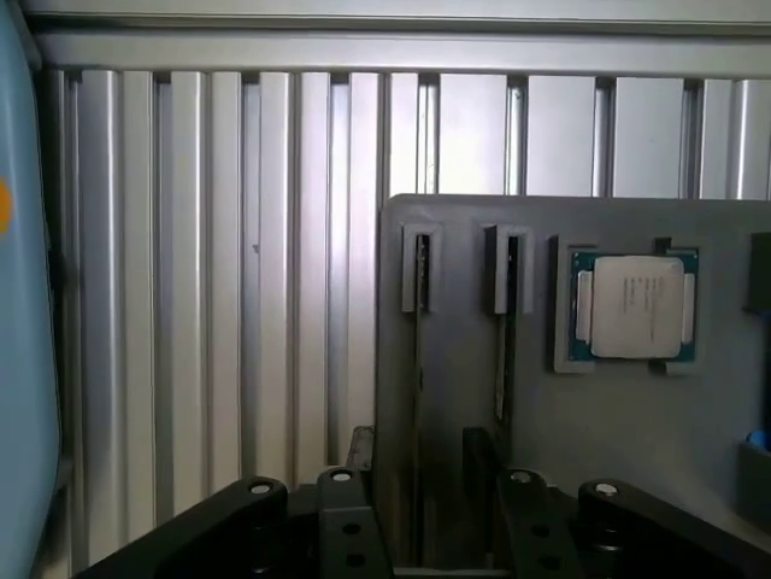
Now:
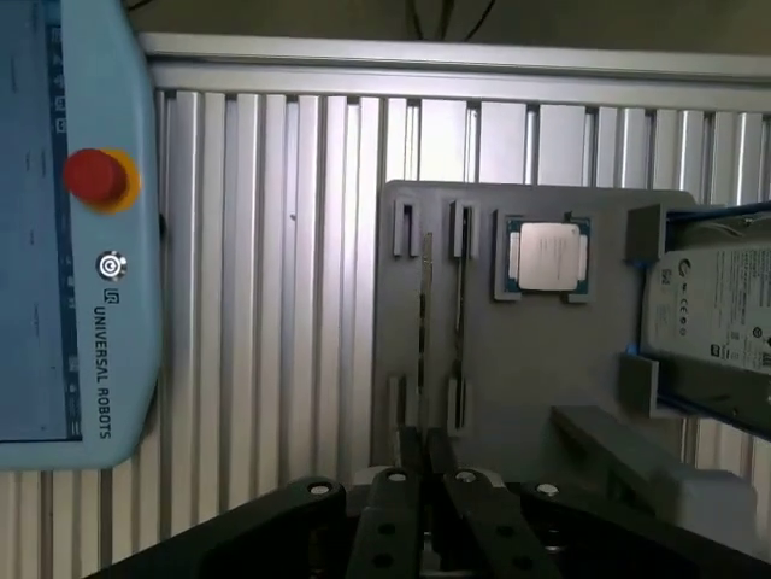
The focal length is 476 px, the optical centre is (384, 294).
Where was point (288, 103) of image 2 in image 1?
[245, 83]
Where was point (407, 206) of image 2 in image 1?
[422, 236]
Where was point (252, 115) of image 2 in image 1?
[193, 101]
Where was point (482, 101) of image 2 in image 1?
[530, 75]
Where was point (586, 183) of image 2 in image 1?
[684, 193]
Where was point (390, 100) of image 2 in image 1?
[395, 76]
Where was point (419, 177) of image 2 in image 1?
[439, 188]
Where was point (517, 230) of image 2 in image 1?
[588, 269]
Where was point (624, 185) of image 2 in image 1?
[742, 194]
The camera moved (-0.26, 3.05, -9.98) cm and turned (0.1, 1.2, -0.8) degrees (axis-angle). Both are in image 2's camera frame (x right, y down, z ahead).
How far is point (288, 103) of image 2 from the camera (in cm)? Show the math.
Match in image 1: (245, 83)
Lens distortion: small
Without the rotation = (245, 83) rotated by (-0.1, -1.2, 0.8) degrees = (237, 81)
Shift in x = 237 - 288 = -51 px
Pixels from centre = 237 - 384 = -147 px
Depth = (focal length × move right - pixels from centre × move ahead) / shift = (476 × (-0.26) - (-147) × (-9.98)) / (-51) = (-123.76 - 1467.06) / (-51) = -1590.82 / (-51) = 31.2 cm
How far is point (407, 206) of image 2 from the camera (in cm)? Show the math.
Match in image 1: (422, 236)
Lens distortion: small
Without the rotation = (422, 236) rotated by (-0.1, -1.2, 0.8) degrees = (413, 237)
Shift in y = 237 - 206 = 31 px
Pixels from centre = 237 - 294 = -57 px
Depth = (focal length × move down - pixels from centre × move ahead) / shift = (476 × 3.05 - (-57) × (-9.98)) / 31 = (1451.8 - 568.86) / 31 = 882.94 / 31 = 28.5 cm
